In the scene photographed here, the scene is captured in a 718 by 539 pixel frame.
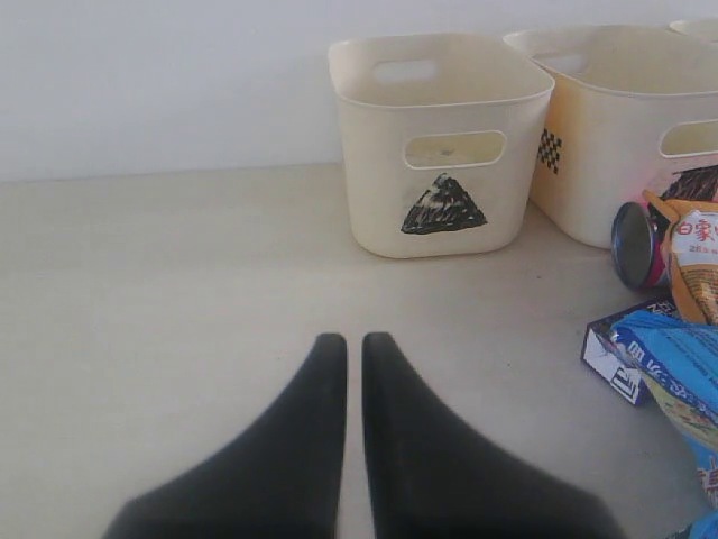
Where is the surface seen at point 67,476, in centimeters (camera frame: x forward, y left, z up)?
(31.7, 16.4, -13.2)

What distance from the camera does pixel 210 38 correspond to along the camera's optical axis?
591mm

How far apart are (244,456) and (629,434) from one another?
33.1cm

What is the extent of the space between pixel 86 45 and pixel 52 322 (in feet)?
1.028

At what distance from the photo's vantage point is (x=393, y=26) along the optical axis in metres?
0.599

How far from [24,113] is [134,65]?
0.456ft

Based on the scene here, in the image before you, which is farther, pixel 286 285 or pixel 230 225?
pixel 230 225

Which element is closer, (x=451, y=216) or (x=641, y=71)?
(x=451, y=216)

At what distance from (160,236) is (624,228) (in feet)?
1.367

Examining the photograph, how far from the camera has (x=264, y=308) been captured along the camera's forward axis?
17.36 inches

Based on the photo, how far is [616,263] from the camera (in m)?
0.463

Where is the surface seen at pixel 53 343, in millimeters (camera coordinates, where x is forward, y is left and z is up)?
(412, 224, -73)

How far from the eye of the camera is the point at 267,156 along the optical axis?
0.672 meters

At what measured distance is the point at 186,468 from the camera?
0.319 meters

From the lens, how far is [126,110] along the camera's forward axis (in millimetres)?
626

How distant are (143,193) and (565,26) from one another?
49.8 centimetres

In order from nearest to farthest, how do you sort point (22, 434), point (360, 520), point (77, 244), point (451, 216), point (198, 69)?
1. point (360, 520)
2. point (22, 434)
3. point (451, 216)
4. point (77, 244)
5. point (198, 69)

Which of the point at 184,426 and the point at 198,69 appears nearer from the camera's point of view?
the point at 184,426

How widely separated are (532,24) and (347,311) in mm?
394

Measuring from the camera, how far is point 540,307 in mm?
436

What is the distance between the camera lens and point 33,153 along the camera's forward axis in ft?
2.118

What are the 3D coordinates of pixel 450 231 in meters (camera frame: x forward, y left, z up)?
(0.474, -0.081, 0.011)

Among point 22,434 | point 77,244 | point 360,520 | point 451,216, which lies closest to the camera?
point 360,520
